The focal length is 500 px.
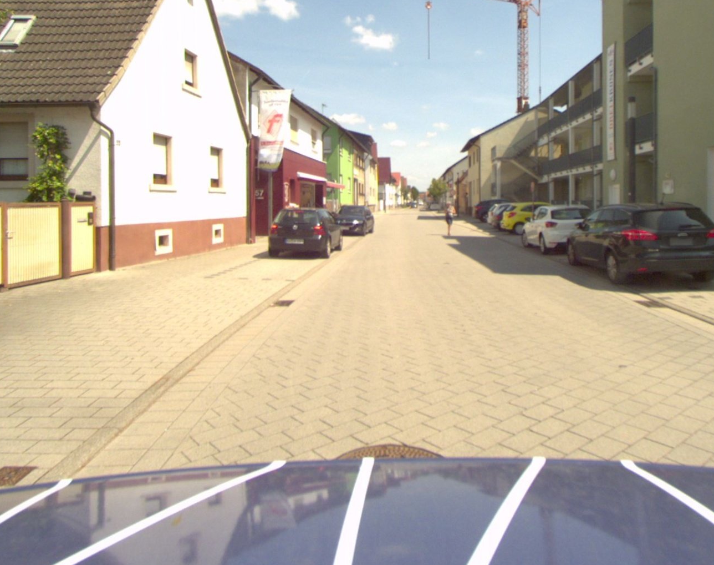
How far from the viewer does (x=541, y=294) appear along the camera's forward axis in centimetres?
929

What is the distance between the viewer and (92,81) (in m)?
10.4

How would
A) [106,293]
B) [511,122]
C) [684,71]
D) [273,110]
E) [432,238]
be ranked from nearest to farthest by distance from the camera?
[106,293] < [684,71] < [273,110] < [432,238] < [511,122]

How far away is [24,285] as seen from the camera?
9.14 meters

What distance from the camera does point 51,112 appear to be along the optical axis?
385 inches

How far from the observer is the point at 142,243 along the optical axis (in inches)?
476

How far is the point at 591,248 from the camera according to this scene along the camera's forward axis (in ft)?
34.9

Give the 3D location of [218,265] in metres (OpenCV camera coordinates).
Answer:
(-3.66, -0.53, 13.52)

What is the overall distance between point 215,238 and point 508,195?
29.8 meters

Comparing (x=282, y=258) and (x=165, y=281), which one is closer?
(x=165, y=281)

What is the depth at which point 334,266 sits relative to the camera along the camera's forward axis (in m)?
13.7

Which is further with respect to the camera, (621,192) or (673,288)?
(621,192)

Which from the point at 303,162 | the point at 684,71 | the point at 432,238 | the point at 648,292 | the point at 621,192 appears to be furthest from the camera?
the point at 303,162

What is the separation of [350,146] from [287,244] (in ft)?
108

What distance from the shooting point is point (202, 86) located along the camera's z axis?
14.5 meters

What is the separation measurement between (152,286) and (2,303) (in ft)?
7.89

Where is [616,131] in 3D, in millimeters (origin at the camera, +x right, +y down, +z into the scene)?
(10393, -6030, 19255)

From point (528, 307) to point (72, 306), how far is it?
727cm

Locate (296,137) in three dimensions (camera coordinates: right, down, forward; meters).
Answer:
(-3.09, -7.43, 24.98)

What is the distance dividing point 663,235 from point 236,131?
1340cm

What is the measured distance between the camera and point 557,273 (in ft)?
39.0

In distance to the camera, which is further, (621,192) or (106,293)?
(621,192)

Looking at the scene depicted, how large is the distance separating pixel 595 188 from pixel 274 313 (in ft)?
81.9
